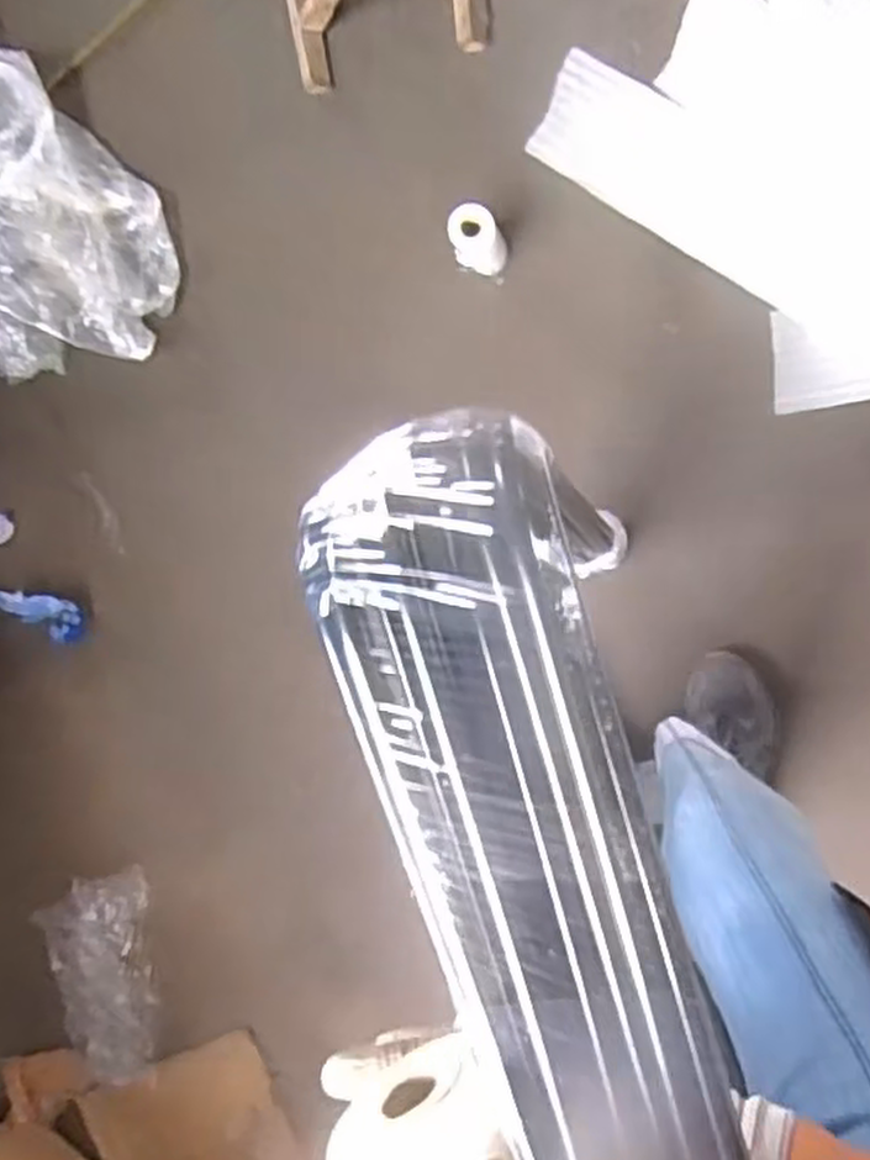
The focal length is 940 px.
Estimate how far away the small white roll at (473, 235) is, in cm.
108.3
